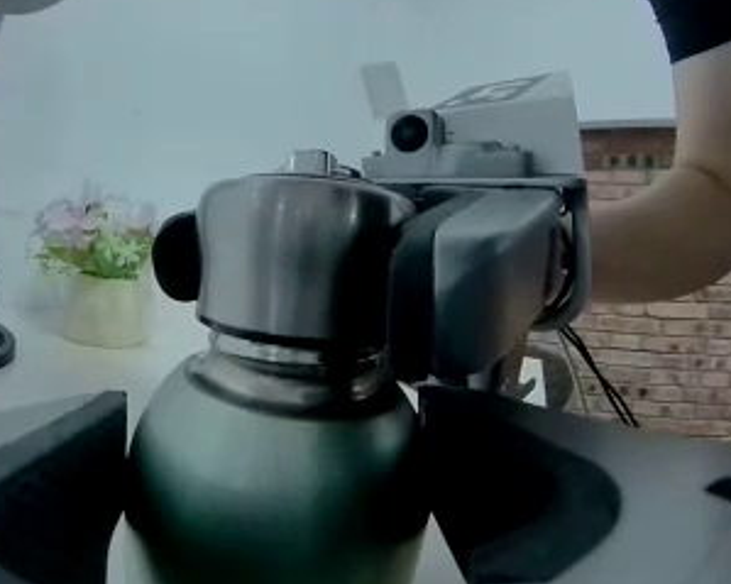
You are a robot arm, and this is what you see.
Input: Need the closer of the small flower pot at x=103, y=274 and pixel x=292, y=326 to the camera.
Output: pixel x=292, y=326
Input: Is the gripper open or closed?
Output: Closed around an object
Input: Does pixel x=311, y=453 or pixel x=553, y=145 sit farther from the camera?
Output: pixel x=553, y=145
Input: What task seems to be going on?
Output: Opening or closing a bottle
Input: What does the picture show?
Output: A green bottle with a metallic top sits between dark gripper jaws while another gripper holds its top, with a potted plant, a person's arm and a brick wall behind.
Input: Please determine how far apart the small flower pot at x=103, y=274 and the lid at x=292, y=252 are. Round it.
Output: around 0.36 m
